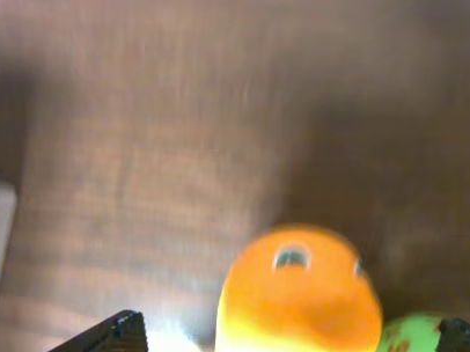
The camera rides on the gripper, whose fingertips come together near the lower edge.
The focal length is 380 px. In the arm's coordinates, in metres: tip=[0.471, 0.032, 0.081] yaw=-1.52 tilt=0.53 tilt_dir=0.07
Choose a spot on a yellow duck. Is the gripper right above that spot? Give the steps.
Yellow duck: at (299, 323)
Spot straight below the gripper: (290, 322)
Error right in the image: about 0.003 m
Error up in the image: about -0.001 m
Image right, in the arm's axes = (cos(yaw), sin(yaw)) = (cos(-1.52), sin(-1.52)) = (0.051, -0.999)
Image up, in the arm's axes = (-sin(yaw), cos(yaw)) = (0.999, 0.051)
Move = error right * image right + error up * image up = 0.003 * (0.051, -0.999) + (-0.001) * (0.999, 0.051) = (-0.001, -0.003) m
Goal = tip + move = (0.471, 0.032) + (-0.001, -0.003) = (0.470, 0.029) m
Distance to move = sqrt((-0.001)^2 + (-0.003)^2) = 0.003 m
Lined up (within 0.02 m)? 0.003 < 0.02, so yes
